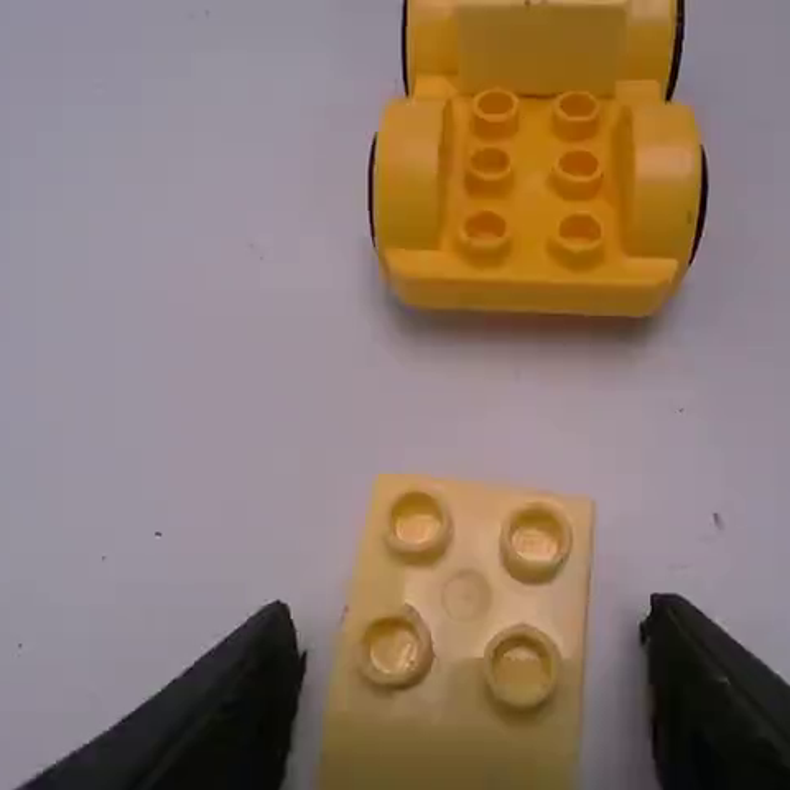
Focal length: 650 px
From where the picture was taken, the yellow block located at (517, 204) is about 11.6 cm away.
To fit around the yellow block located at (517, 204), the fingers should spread 5.6 cm.
